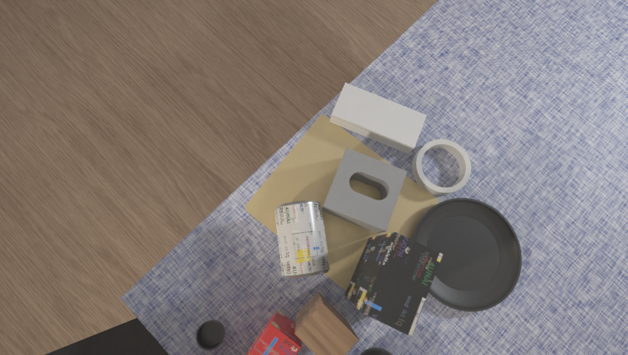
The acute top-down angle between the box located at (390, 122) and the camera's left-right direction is 23 deg.
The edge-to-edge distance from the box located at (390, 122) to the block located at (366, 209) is 2.0 inches.
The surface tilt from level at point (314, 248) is 26 deg.
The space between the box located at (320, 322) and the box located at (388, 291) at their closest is 1.0 inches.
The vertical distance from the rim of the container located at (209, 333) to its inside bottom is 0.6 inches.
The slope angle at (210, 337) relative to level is 0 deg.
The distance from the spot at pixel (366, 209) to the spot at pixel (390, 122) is 6.3 inches.
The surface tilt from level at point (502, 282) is 24 deg.
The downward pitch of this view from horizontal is 78 deg.
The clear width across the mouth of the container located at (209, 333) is 1.5 inches.
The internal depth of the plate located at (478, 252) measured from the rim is 0.5 inches.
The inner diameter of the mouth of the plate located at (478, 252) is 6.9 inches.
